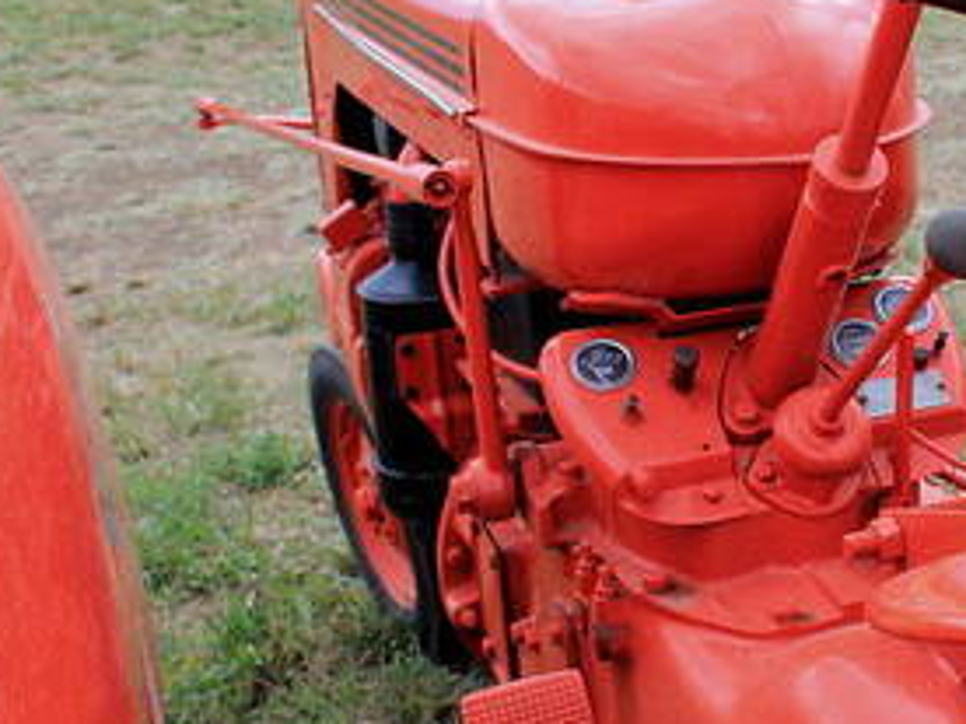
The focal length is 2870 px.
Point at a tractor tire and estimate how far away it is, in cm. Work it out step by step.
Pixel: (372, 522)
Edges: (313, 351), (446, 666)
Apparent size = √((446 − 313)² + (666 − 351)²) = 342 px
Physical size ≈ 49.7 cm
Distance = focal length × physical size ÷ apparent size = 2870 × 49.7 ÷ 342 = 417.1 cm
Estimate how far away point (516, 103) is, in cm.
328.3
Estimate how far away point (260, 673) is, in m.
3.949
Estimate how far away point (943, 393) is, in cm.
334.2
